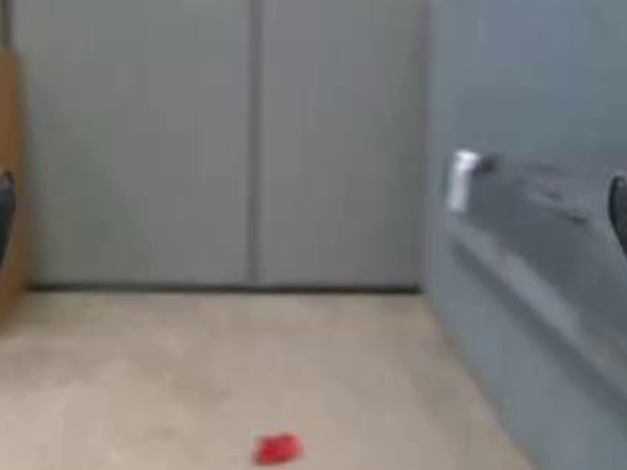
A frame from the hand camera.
Is the gap between the camera and point [344, 188] smaller than 1 m? Answer yes or no.
No
Is the gap between the camera and point [67, 414] smaller than 2.7 m? Answer yes or no.
Yes
Is the gap between the camera and point [300, 251] smaller than 3 m? Answer yes or no.
Yes
Is the gap between the camera and point [44, 183] smaller than 0.8 m? Answer yes or no.
No
Is the gap between the camera and point [442, 469] smaller than 1.9 m? Answer yes or no.
Yes
Is the gap between the camera and point [46, 452] smaller than 1.8 m? Answer yes or no.
Yes
What is the depth value of point [403, 260]?
1.68 m
dist point [46, 452] to point [44, 183]?
0.71 m
